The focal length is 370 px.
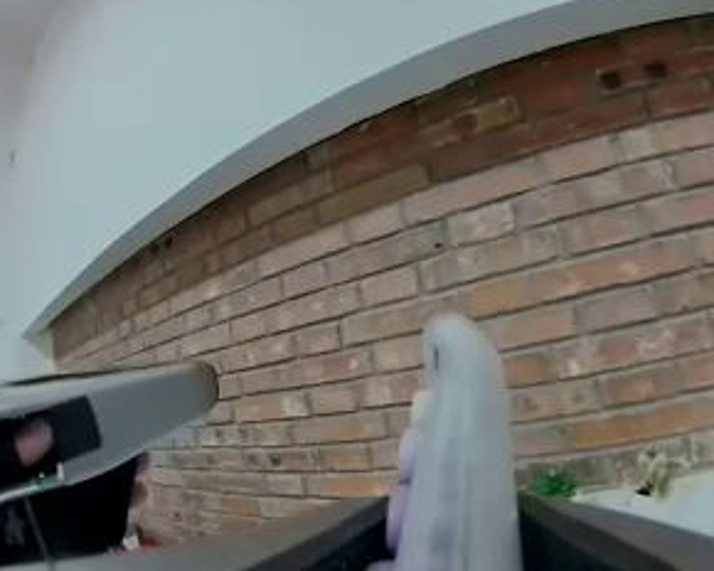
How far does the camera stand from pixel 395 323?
0.62m

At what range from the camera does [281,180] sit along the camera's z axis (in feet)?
2.51

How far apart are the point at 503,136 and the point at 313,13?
1.233 ft

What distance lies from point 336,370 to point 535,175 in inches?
18.76

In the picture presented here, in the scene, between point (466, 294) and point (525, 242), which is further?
point (466, 294)

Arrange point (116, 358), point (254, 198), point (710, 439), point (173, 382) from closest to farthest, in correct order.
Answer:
1. point (173, 382)
2. point (710, 439)
3. point (254, 198)
4. point (116, 358)

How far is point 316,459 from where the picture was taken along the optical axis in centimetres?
70.8

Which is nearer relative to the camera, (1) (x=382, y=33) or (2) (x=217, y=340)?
(1) (x=382, y=33)

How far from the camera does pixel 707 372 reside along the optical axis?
34.9 cm

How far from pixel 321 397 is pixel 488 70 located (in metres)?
0.65

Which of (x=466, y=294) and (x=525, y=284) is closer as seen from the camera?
(x=525, y=284)

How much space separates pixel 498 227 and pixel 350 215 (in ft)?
0.88

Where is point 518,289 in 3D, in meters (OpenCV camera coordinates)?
(0.233, 0.003, 0.507)

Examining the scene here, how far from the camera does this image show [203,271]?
903 mm

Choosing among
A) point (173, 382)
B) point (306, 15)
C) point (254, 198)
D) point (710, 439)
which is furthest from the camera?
point (254, 198)

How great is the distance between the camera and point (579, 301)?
1.498 ft

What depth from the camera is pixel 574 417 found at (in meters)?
0.45

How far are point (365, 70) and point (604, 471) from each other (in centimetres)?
68.2

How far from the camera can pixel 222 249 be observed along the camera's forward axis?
0.86 meters

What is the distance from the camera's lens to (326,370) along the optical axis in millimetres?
694

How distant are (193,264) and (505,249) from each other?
743mm

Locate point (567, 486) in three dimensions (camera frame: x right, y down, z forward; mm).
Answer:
(248, 249, 366)

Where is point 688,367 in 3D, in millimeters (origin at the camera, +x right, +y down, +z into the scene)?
(442, 109, 366)
